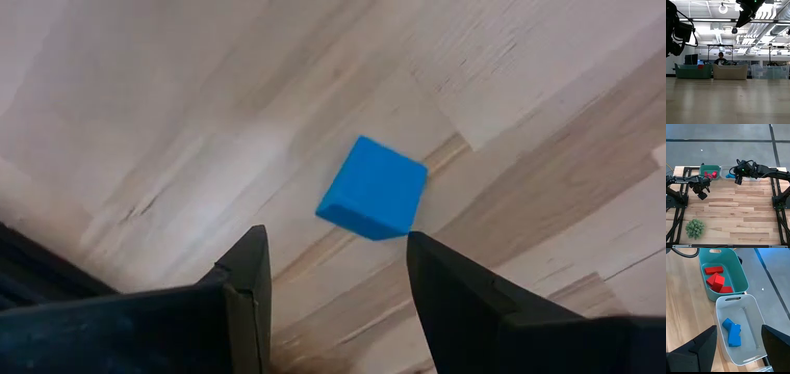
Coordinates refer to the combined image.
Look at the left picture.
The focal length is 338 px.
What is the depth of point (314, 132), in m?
0.123
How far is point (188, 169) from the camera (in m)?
0.132
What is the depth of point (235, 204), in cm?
13.9
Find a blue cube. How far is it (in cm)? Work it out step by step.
Pixel: (373, 189)
Endpoints: (338, 174), (415, 212)
Size in the image = √((415 - 338)² + (212 - 174)²) = 86 px
Actual size ≈ 3.1 cm
Distance = focal length × actual size / size in the image = 338 × 3.1 / 86 = 12.2 cm
